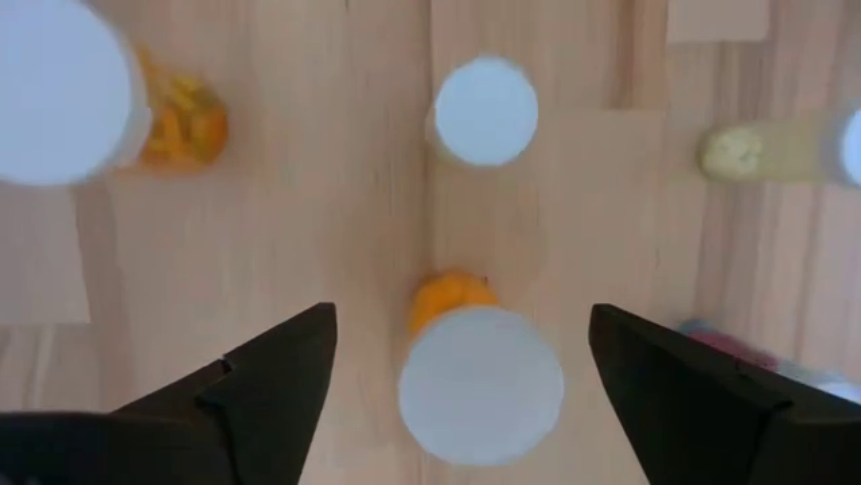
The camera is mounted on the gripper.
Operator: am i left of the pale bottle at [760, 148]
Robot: Yes
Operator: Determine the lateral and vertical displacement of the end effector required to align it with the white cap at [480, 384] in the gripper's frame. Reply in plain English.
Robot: 0.3 cm right and 1.8 cm down, roughly.
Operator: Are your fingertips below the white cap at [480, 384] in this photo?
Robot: No.
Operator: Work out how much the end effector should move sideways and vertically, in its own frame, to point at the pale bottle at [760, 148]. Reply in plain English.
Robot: Move the gripper 10.8 cm right and 3.4 cm up.
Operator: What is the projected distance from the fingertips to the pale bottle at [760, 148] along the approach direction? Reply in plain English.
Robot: About 6.1 cm.
